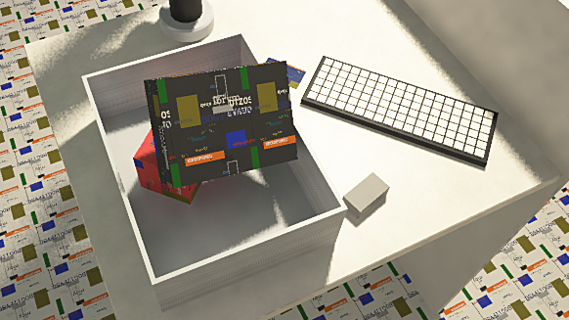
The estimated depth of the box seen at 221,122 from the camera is 0.81 m.
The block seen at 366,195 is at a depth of 0.94 m.
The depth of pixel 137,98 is 1.02 m.
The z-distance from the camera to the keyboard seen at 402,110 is 1.06 m.
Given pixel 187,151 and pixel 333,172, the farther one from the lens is pixel 333,172.
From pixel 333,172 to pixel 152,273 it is 0.39 m.
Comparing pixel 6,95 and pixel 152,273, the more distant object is pixel 6,95.
